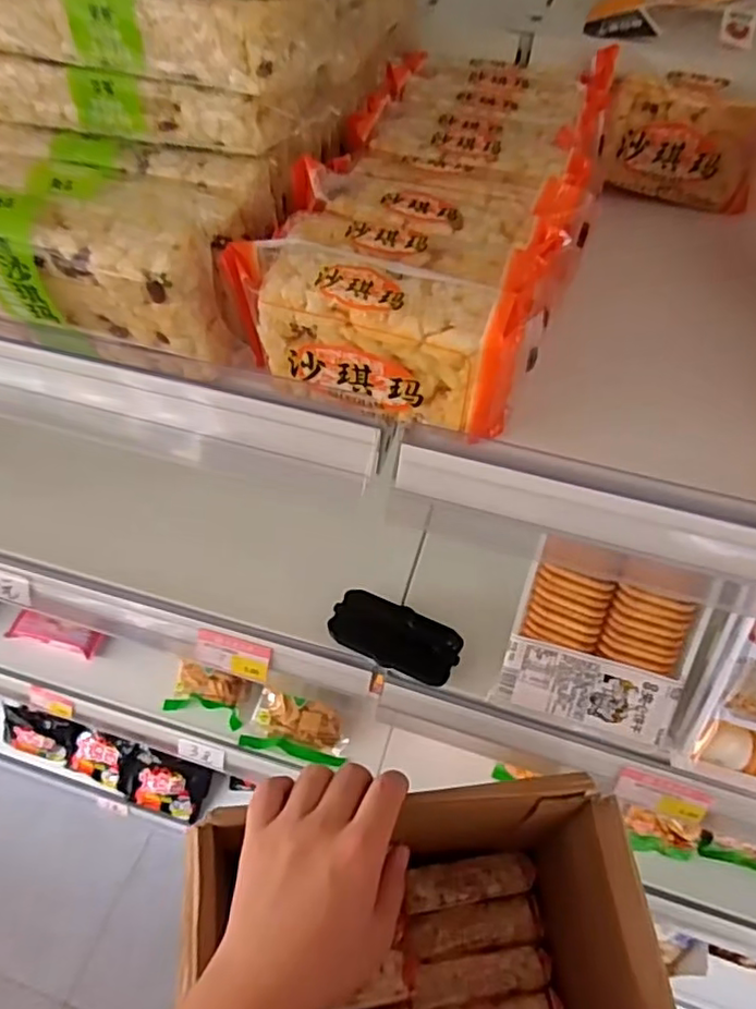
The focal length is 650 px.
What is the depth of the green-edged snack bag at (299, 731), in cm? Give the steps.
Opposite edges: (242, 732), (344, 760)
True span ≈ 14.9 cm
Span in the image = √((344 - 242)² + (760 - 732)²) = 106 px
Distance from the camera = focal length · true span / span in the image = 650 · 14.9 / 106 = 91.4 cm
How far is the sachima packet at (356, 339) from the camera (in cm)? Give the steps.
Opposite edges: (223, 273), (522, 353)
True span ≈ 14.1 cm
Span in the image = √((522 - 223)² + (353 - 273)²) = 310 px
Distance from the camera = focal length · true span / span in the image = 650 · 14.1 / 310 = 29.6 cm
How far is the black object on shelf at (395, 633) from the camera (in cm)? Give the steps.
Opposite edges: (333, 607), (456, 666)
True span ≈ 11.7 cm
Span in the image = √((456 - 333)² + (666 - 607)²) = 136 px
Distance from the camera = focal length · true span / span in the image = 650 · 11.7 / 136 = 55.9 cm
